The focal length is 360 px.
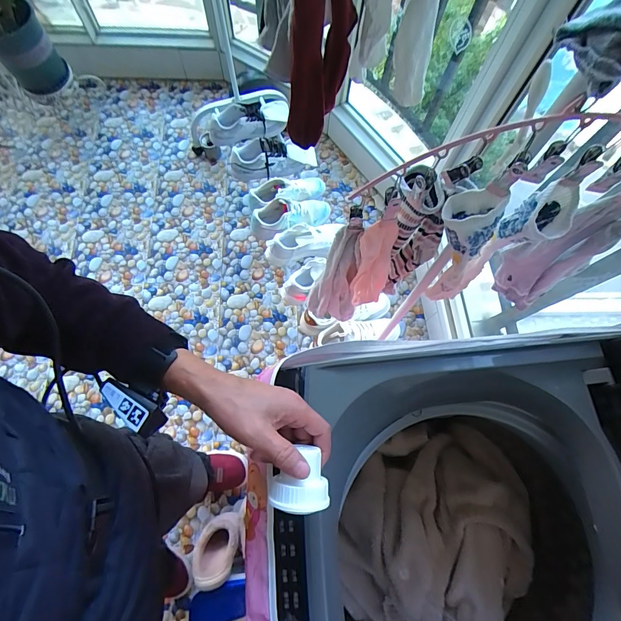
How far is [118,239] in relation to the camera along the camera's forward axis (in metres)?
1.438

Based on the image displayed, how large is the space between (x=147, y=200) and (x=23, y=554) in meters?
1.500

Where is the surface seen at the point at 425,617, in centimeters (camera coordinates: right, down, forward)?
(19.1, 50.9, 59.0)

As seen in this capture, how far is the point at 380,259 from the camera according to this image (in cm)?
49.5

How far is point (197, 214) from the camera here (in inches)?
58.77

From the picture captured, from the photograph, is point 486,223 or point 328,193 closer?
point 486,223

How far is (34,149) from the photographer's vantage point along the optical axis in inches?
61.51

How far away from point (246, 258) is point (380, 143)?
769 mm

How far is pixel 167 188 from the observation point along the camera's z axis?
1.516 metres

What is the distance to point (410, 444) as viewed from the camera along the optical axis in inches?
30.05

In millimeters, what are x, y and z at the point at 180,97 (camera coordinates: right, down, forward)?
(-622, -1015, 1699)

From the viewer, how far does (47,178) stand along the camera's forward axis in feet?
4.942

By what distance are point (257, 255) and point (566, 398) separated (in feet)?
3.872

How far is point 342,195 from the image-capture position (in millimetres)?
1519

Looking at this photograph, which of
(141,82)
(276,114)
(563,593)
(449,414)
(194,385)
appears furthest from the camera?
(141,82)

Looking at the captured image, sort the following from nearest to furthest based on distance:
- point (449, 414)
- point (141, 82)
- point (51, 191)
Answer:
point (449, 414) < point (51, 191) < point (141, 82)

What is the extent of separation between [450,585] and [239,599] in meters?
0.552

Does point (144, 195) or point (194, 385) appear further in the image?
point (144, 195)

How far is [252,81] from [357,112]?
19.51 inches

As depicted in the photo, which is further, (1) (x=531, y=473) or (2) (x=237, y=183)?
(2) (x=237, y=183)

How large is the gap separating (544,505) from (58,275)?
33.00 inches

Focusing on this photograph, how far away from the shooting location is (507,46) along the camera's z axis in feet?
2.556

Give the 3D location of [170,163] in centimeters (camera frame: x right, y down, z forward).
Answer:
(-62.2, -65.2, 157.7)
